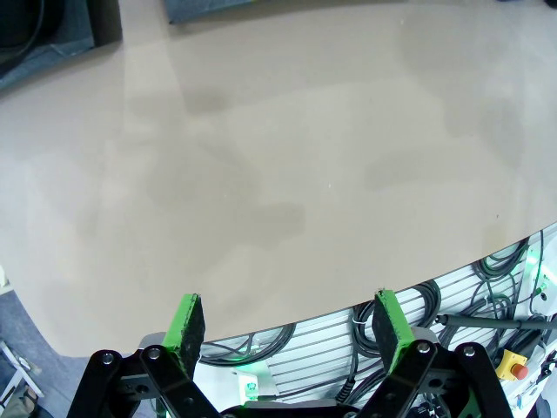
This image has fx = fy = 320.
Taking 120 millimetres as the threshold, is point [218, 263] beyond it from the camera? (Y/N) Y.
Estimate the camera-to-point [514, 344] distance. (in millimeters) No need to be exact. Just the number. 624
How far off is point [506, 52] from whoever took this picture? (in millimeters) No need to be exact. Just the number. 252
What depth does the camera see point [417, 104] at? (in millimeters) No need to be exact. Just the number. 265
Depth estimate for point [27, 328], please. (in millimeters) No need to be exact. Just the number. 1292
